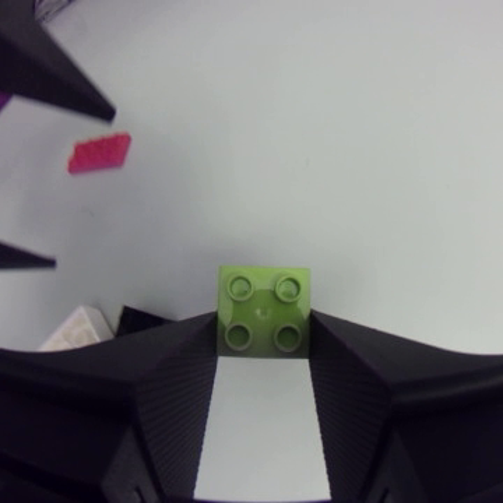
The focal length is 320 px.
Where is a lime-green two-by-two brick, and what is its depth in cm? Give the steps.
Position in the image: (261, 292)
Opposite edges: (219, 311), (310, 313)
Size in the image = sqrt((310 - 219)^2 + (313 - 311)^2) = 91 px
True size ≈ 3.1 cm
Distance = focal length * true size / size in the image = 320 * 3.1 / 91 = 10.9 cm
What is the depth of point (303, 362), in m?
0.16
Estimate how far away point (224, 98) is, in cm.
24.9
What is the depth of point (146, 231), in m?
0.21
